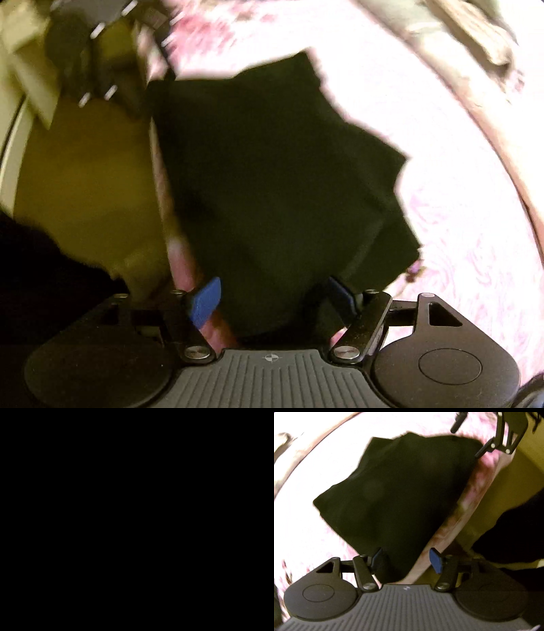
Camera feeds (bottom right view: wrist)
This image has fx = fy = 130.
Prompt: Please determine how far apart the spot at pixel 424,505 and the spot at pixel 374,624 are. Measure in cm. No need to be exact. Say it as you would aloud.
Response: Twenty centimetres.

Prompt: Figure out the depth difference between the spot at pixel 321,480 and the closer black garment at 405,493
Measure in cm. No need to be exact. Say it as you would aloud.
Response: Ten centimetres.

Prompt: I want to know how far the bed at 304,530 is from the camera. Measure in cm. No need to be exact. Say it as you would aloud.
Response: Twenty-eight centimetres.

Prompt: Camera distance of the spot at pixel 464,432 (cm)? No need to be exact. Say it as you would aloud.
Response: Thirty-one centimetres.

